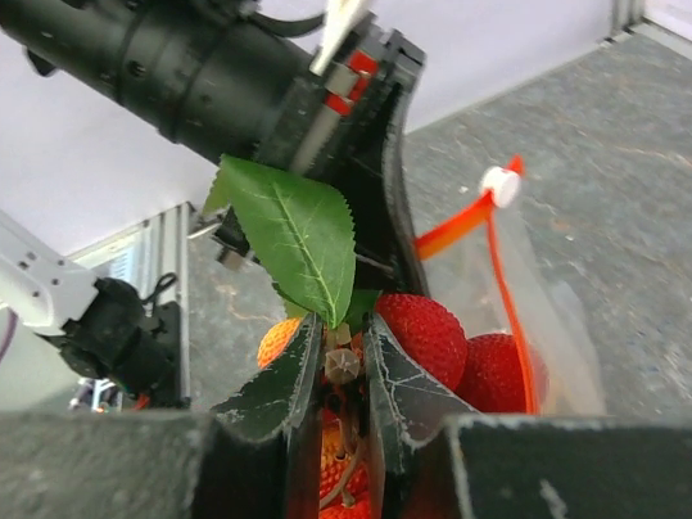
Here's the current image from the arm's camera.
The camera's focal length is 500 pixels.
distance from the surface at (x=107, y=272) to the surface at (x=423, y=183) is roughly 47.9 centimetres
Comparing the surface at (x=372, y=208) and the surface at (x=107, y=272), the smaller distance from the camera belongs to the surface at (x=372, y=208).
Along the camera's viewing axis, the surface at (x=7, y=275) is 40.3 centimetres out.
